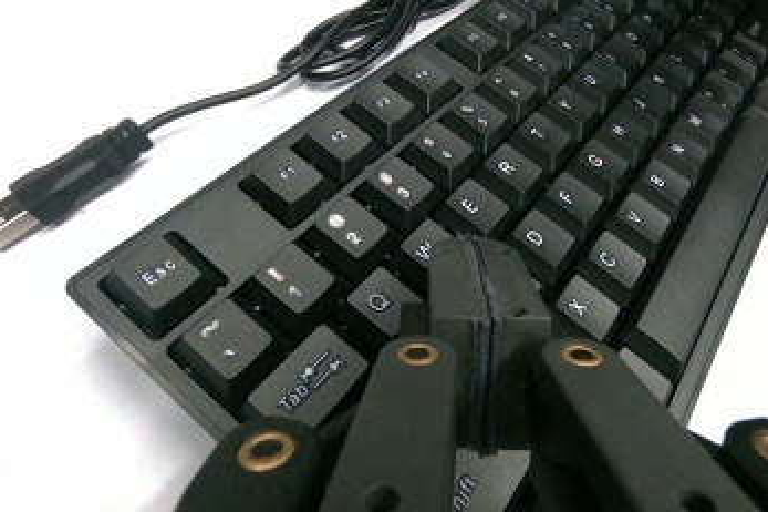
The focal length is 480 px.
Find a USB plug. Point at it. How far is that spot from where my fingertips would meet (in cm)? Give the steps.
Where the fingertips would meet: at (468, 278), depth ≈ 11.4 cm
USB plug: at (63, 185), depth ≈ 12.3 cm
Ahead = object depth - fingertip depth = 12.3 - 11.4 = 0.9 cm
Right of the fingertips ≈ -10.4 cm
Down from the fingertips ≈ -2.3 cm
Distance = sqrt(ahead^2 + right^2 + down^2) = sqrt(0.9^2 + (-10.4)^2 + (-2.3)^2) = 10.7 cm
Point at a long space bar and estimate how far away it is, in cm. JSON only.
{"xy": [660, 340], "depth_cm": 12.1}
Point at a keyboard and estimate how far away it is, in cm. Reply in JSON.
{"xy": [578, 129], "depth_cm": 15.6}
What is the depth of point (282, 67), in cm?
16.8
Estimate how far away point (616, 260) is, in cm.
13.0
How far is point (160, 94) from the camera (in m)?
0.16
